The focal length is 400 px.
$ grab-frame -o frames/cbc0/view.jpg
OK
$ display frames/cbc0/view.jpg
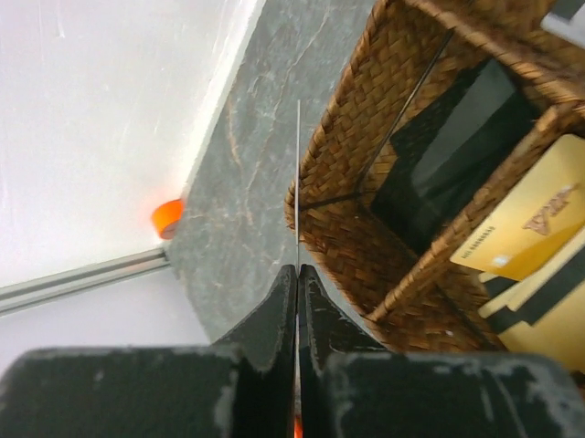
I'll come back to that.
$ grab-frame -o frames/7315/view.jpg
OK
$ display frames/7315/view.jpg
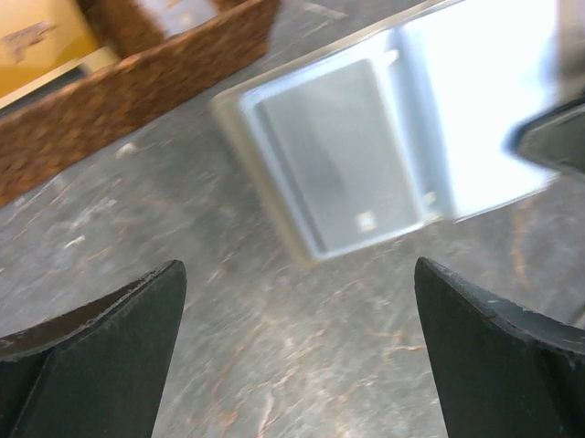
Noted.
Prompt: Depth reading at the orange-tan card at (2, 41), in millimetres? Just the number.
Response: 248

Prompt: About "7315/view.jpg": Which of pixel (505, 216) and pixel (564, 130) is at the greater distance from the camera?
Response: pixel (505, 216)

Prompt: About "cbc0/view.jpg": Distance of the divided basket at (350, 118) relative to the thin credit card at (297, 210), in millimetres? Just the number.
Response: 65

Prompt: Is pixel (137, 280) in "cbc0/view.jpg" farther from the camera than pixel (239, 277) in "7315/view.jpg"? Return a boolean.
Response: True

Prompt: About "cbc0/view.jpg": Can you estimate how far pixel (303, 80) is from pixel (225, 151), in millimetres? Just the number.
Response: 147

